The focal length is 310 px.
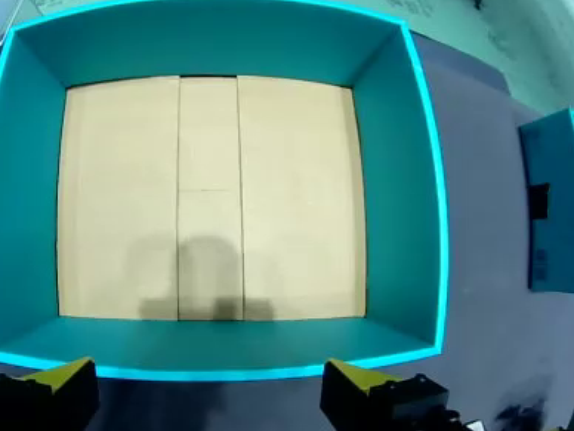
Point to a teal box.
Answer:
[570, 216]

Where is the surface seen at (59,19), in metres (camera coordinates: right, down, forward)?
(-0.174, -0.174, 0.172)

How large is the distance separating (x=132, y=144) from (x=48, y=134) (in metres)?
0.097

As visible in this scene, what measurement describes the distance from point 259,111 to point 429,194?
202mm

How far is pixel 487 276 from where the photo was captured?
415mm

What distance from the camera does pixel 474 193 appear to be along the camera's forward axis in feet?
1.374

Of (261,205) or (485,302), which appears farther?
(485,302)

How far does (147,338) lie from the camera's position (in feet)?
0.766

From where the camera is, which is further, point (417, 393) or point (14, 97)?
point (14, 97)

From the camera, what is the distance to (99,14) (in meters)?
0.187

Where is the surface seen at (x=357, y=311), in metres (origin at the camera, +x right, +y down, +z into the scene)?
(0.084, 0.108, 0.346)

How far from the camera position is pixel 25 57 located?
182 millimetres

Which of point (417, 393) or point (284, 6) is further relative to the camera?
point (284, 6)

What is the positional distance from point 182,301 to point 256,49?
0.271m

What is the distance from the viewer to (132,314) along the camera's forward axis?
0.288 meters

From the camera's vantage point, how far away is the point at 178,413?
295 millimetres

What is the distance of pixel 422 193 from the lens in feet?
0.829

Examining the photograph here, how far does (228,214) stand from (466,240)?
1.117 feet
